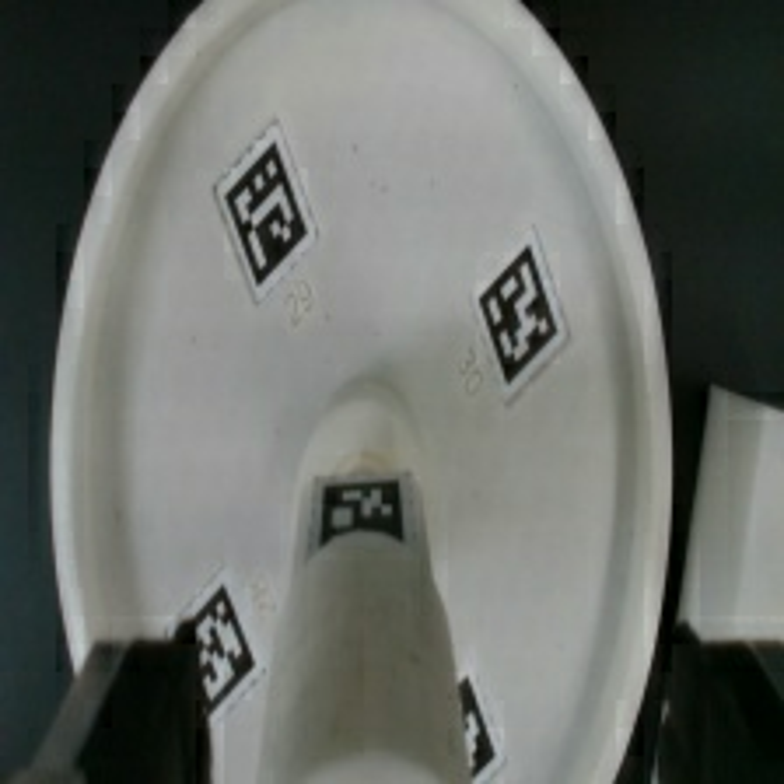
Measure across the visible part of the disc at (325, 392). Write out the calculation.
Actual span: about 20.4 cm
Edges: (57, 392), (666, 392)
Span in the image = 666 - 57 = 609 px
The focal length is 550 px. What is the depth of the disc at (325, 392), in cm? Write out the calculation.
Depth = focal length * actual span / span in the image = 550 * 20.4 / 609 = 18.4 cm
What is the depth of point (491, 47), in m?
0.184
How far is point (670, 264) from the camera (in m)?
0.192
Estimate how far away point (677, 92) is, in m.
0.188
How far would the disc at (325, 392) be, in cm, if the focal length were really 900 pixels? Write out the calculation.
Depth = focal length * actual span / span in the image = 900 * 20.4 / 609 = 30.1 cm
